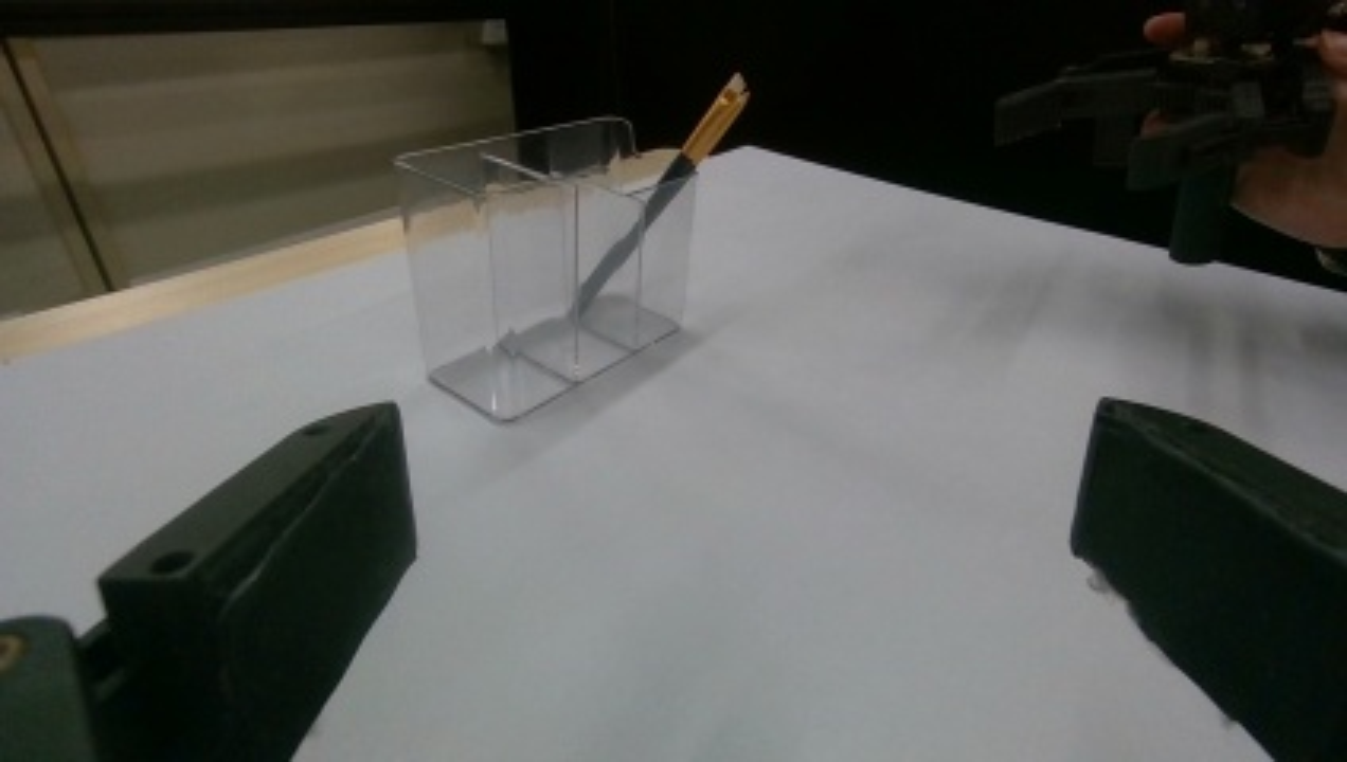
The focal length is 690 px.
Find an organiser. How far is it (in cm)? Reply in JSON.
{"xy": [544, 214], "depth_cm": 26.1}
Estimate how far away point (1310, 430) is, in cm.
33.4
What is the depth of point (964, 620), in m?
0.224
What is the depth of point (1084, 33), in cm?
90.2
